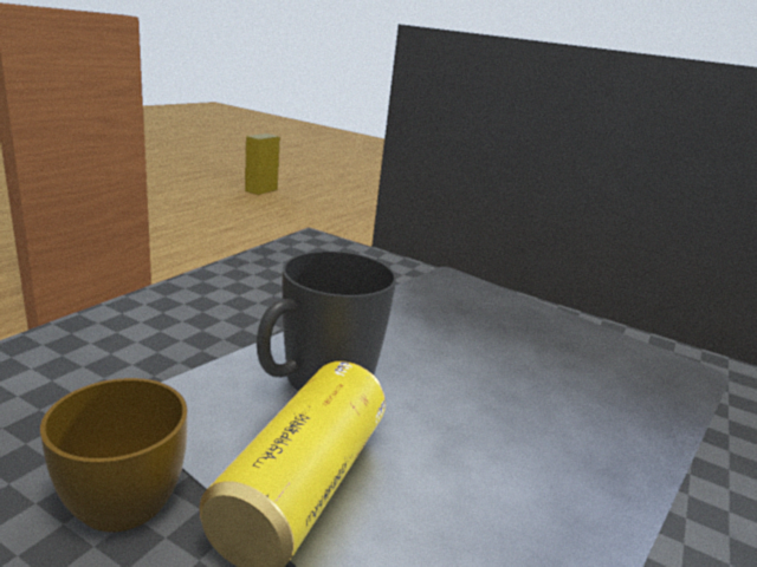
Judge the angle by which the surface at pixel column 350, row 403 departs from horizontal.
34°
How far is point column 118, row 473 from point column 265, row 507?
7.3 cm
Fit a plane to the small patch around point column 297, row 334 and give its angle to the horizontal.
85°
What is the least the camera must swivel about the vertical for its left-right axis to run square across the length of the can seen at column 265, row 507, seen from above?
18°
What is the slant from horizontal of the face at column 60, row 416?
89°
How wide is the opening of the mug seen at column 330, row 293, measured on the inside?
8.0 cm
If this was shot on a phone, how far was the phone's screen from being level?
66°
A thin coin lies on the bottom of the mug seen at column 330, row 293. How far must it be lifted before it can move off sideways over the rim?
8.4 cm
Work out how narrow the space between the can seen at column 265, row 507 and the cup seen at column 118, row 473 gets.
2.4 cm
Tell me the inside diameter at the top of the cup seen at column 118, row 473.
6.5 cm
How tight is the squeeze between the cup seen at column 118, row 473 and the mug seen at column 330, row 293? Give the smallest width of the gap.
7.4 cm
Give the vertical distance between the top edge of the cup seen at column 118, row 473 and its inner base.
5.4 cm
